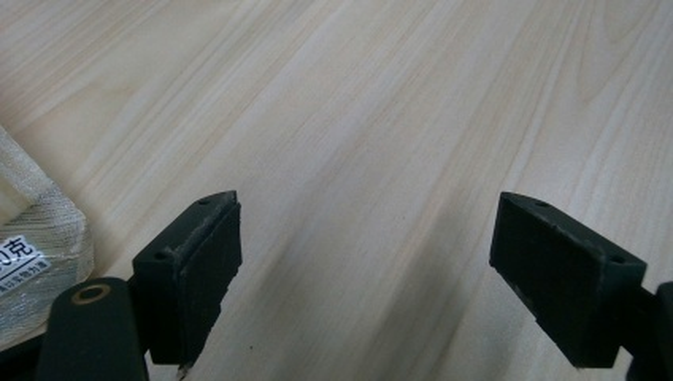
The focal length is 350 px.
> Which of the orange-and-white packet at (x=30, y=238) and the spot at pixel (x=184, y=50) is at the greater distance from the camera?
the spot at pixel (x=184, y=50)
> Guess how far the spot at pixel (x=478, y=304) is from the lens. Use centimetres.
11.4 cm
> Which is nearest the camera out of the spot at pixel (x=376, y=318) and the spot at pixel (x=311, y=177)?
the spot at pixel (x=376, y=318)
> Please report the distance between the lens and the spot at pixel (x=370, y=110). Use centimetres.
14.5 cm
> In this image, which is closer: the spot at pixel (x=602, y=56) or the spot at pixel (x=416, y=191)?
the spot at pixel (x=416, y=191)
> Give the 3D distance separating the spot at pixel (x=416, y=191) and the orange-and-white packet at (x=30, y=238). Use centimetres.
13.3 cm
